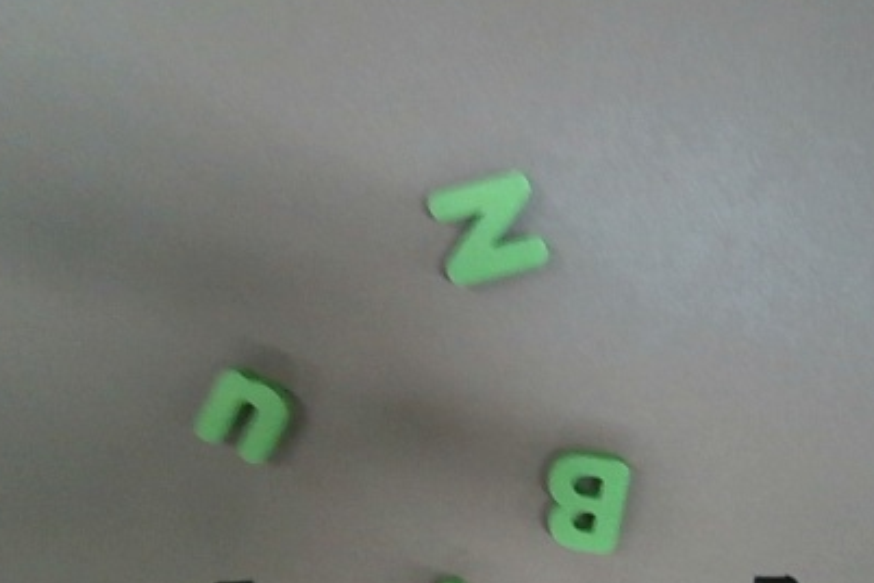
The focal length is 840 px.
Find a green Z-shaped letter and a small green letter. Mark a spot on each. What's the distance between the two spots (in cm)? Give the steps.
Green Z-shaped letter: at (483, 257), depth ≈ 25.8 cm
Small green letter: at (590, 481), depth ≈ 27.2 cm
Offset across the image ≈ 7.9 cm
Depth offset = 27.2 - 25.8 = 1.4 cm
Distance = sqrt(offset across the image^2 + depth offset^2) = sqrt(7.9^2 + 1.4^2) = 8.0 cm
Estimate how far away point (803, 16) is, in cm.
26.6
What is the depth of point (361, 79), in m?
0.258
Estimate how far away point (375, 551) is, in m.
0.270
